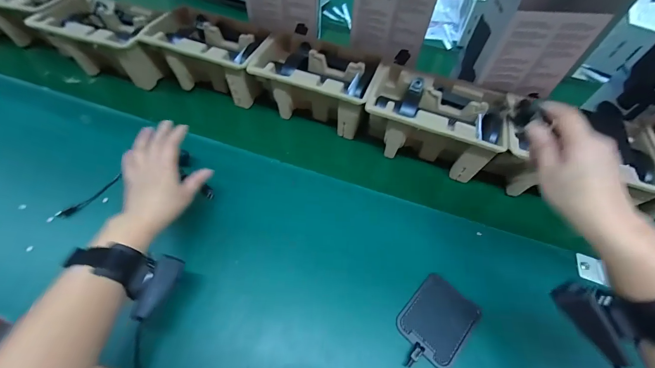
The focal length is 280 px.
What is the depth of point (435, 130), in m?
0.463
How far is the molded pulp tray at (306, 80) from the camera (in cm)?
55.5
